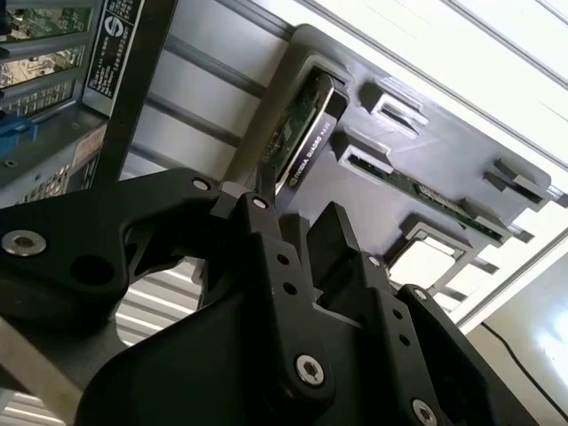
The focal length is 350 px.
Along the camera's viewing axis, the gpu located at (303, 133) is 7 inches out.
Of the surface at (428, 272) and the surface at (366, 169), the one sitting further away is the surface at (428, 272).
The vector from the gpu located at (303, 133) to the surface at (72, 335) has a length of 5 inches.
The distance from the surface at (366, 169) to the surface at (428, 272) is 4 inches.
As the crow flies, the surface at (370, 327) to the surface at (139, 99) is 8 inches.
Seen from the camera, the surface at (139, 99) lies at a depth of 9 inches.
